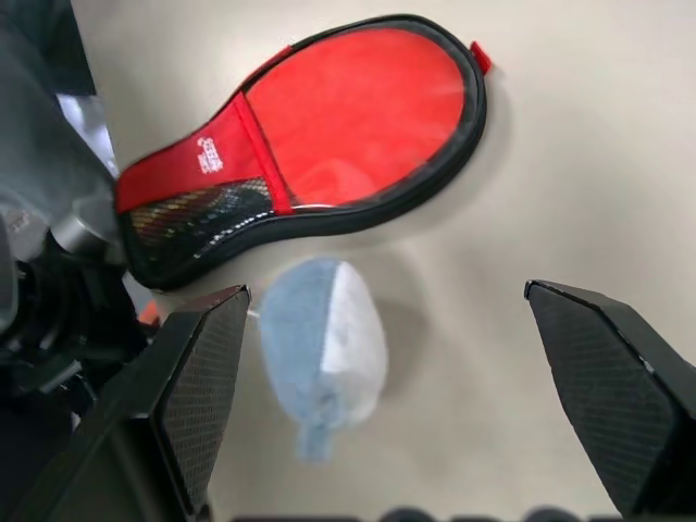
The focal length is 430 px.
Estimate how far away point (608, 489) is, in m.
0.07
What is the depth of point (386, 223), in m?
0.27
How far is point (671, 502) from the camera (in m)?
0.06
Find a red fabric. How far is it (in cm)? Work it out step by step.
Location: (353, 111)
Edges: (273, 154), (454, 63)
Size in the image = √((454 - 273)² + (154 - 63)²) = 203 px
Actual size ≈ 13.5 cm
Depth = focal length · actual size / size in the image = 430 · 13.5 / 203 = 28.6 cm
